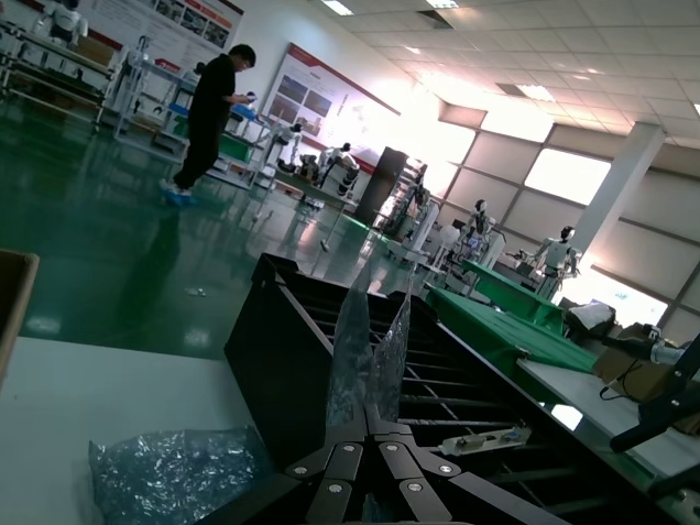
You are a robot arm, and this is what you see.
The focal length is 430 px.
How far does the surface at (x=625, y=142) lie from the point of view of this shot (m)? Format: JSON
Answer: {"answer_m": 6.362}
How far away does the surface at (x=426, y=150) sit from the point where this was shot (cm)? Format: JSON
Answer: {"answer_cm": 916.4}
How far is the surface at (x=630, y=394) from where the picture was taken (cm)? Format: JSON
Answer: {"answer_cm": 163.4}
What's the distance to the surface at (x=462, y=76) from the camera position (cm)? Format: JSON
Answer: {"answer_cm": 770.4}
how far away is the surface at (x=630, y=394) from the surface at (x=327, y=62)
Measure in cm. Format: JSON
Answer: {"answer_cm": 754.7}
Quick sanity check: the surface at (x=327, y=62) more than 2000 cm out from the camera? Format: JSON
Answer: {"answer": false}
